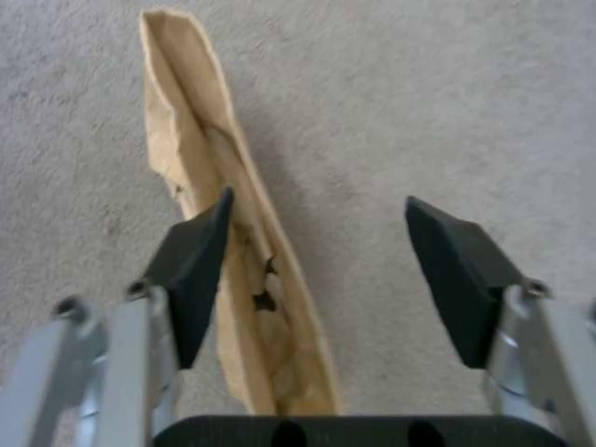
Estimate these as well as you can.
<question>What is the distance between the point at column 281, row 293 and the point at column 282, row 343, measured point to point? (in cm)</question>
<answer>1.9 centimetres</answer>
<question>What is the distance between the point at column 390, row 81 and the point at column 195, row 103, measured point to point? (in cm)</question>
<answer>16.4 centimetres</answer>
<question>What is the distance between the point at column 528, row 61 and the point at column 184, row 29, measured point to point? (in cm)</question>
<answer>28.7 centimetres</answer>
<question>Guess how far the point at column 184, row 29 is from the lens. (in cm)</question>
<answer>17.0 centimetres</answer>
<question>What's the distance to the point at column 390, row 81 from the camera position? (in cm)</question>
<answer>25.5 centimetres</answer>
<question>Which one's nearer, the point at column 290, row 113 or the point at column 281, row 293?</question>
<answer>The point at column 281, row 293</answer>
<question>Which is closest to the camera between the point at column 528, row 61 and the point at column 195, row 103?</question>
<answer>The point at column 195, row 103</answer>
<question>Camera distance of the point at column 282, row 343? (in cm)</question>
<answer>16.1 centimetres</answer>
